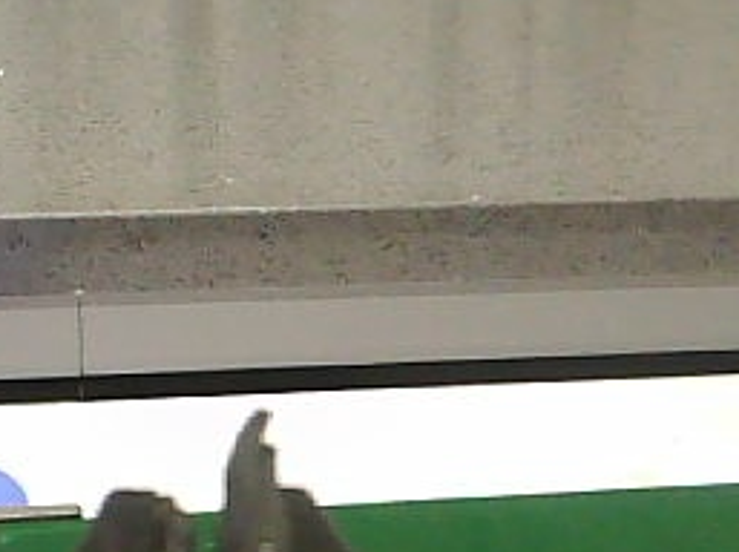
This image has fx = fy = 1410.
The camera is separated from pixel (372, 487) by 0.593 m.
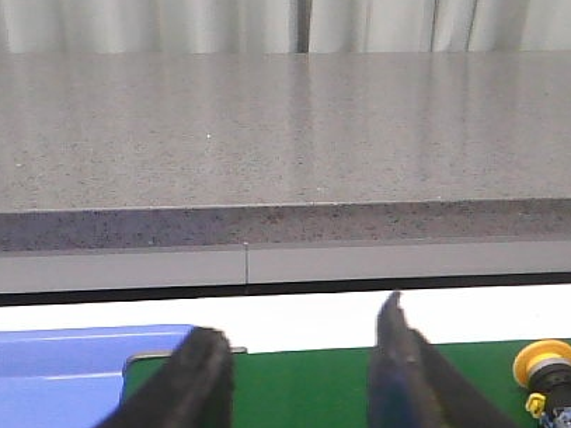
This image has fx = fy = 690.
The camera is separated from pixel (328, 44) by 1.162 m.
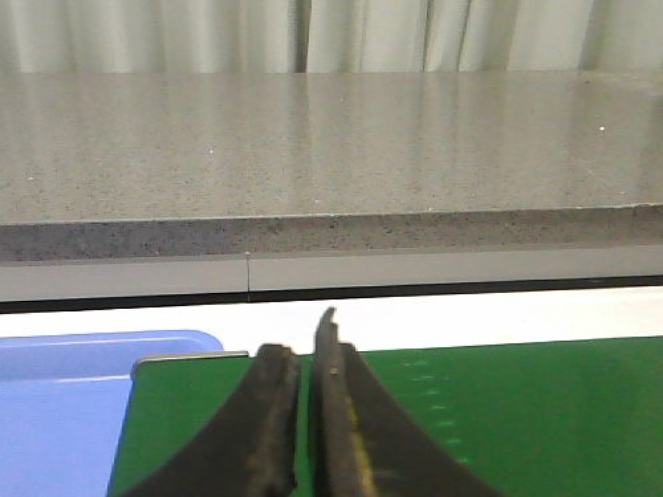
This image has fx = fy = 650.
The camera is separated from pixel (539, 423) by 0.403 m.
